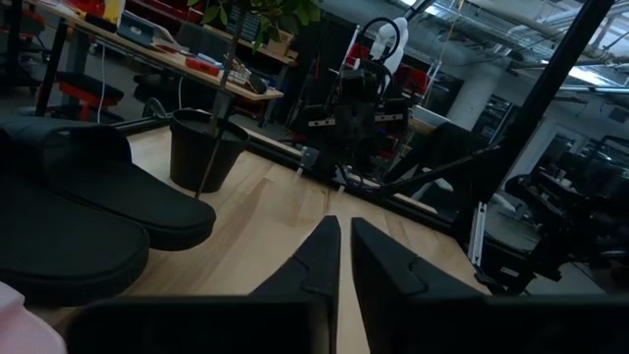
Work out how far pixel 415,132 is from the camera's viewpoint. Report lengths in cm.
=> 265.7
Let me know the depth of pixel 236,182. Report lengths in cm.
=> 58.1
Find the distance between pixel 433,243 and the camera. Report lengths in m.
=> 0.708
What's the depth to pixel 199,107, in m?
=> 2.549
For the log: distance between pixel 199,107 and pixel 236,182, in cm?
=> 220.5
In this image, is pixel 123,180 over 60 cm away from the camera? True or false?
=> false
